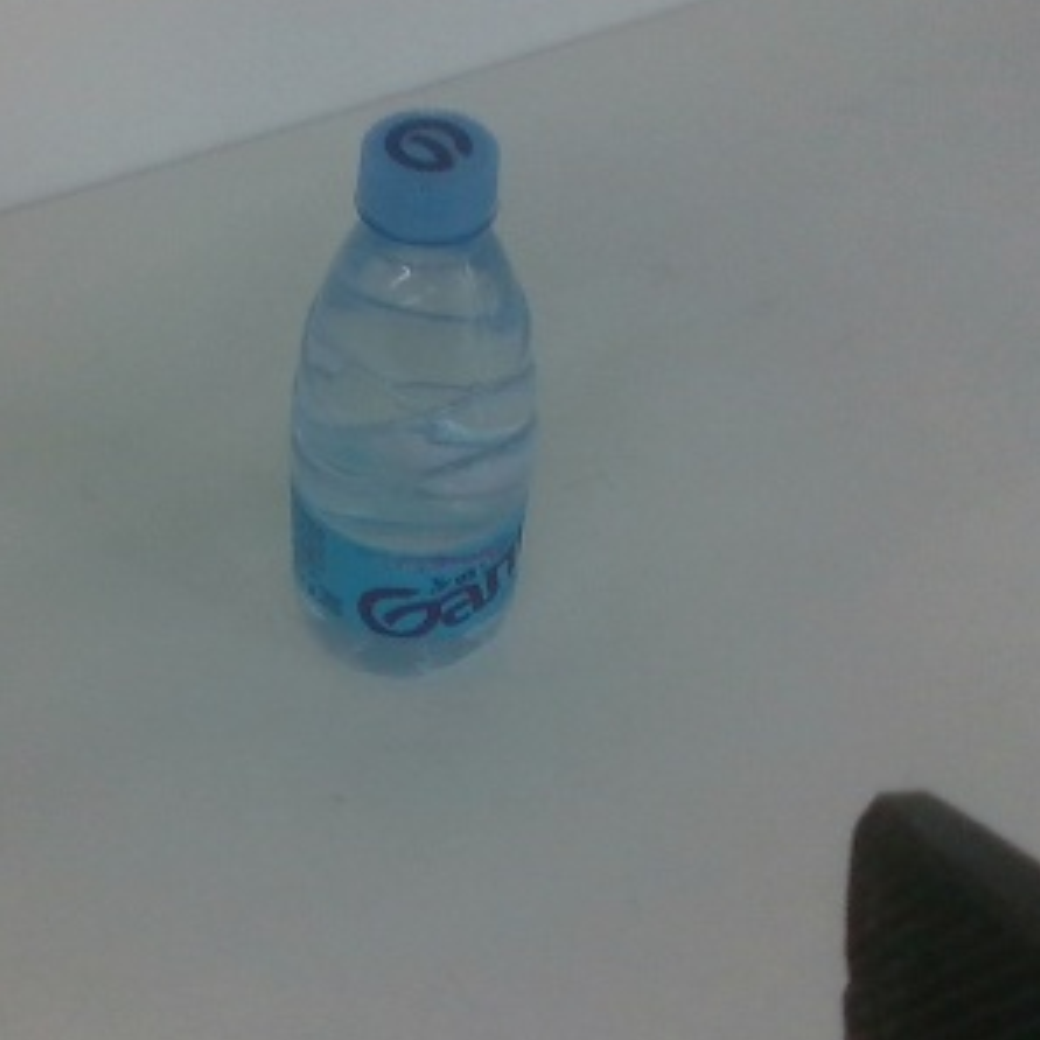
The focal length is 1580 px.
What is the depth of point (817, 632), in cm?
46.7
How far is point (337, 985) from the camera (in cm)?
39.6
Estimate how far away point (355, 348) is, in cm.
37.3
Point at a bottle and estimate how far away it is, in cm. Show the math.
Location: (411, 397)
Endpoints: (295, 392), (534, 392)
Apparent size = 534 - 295 = 239 px
Actual size ~ 6.0 cm
Distance = focal length * actual size / apparent size = 1580 * 6.0 / 239 = 39.7 cm
